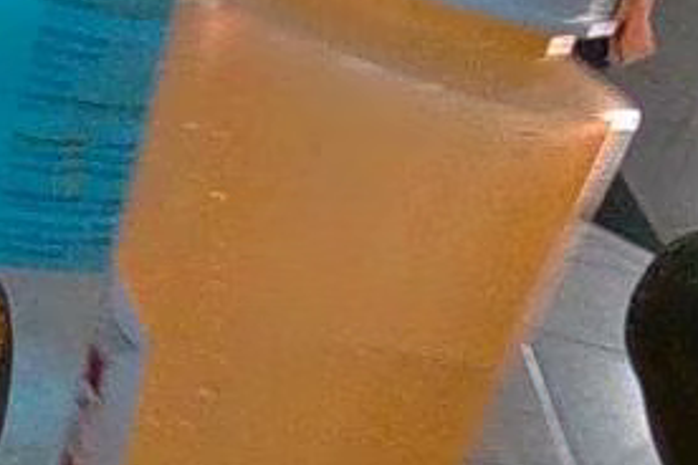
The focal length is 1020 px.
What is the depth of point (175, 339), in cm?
11.0
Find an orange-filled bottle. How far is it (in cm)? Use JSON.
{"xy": [373, 163], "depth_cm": 9.6}
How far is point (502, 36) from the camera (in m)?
0.10
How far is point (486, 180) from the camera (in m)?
0.09
